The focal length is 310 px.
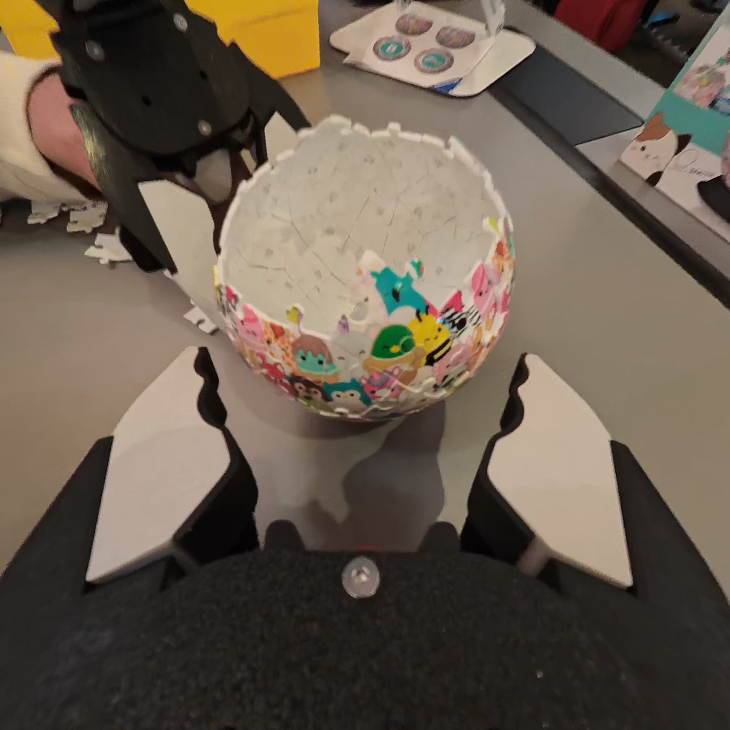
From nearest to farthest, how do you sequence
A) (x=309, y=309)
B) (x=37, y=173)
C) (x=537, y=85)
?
1. (x=309, y=309)
2. (x=37, y=173)
3. (x=537, y=85)

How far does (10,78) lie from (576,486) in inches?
12.60

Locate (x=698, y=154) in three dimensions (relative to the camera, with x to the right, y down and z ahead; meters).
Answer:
(0.263, -0.166, 0.242)

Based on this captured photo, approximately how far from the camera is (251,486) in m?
0.08

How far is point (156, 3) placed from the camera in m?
0.13

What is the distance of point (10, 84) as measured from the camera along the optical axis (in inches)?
6.64

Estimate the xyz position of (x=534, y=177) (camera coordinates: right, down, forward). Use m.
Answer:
(0.157, -0.174, 0.284)

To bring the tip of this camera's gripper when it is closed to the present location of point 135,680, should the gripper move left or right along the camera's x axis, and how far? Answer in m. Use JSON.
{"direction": "left", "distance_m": 0.029}

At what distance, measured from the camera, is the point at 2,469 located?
0.18 meters

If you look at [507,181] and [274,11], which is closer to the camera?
[507,181]

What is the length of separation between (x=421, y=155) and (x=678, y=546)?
0.14 metres

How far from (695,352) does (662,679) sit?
9.81 inches

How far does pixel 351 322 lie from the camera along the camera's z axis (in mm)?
90

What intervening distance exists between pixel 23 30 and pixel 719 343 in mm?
590

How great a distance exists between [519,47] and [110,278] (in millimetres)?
528

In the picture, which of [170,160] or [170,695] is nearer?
[170,695]

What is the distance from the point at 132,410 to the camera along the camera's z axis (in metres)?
0.09

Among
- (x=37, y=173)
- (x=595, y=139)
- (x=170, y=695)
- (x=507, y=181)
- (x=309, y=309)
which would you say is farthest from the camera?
(x=595, y=139)

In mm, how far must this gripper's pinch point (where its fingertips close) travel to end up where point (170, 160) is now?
134

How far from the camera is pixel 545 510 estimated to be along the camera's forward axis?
0.06 metres

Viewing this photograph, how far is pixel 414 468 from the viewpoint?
6.99 inches

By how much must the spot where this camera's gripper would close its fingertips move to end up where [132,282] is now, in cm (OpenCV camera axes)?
(-18.1, -5.4, 9.6)

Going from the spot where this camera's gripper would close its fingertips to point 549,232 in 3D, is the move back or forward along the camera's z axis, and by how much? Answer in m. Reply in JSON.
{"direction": "forward", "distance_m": 0.112}

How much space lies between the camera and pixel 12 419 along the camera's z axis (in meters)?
0.19

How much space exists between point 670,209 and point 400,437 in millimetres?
310

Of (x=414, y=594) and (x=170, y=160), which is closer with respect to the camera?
(x=414, y=594)

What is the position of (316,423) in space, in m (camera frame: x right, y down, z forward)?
(-0.030, 0.036, 0.190)
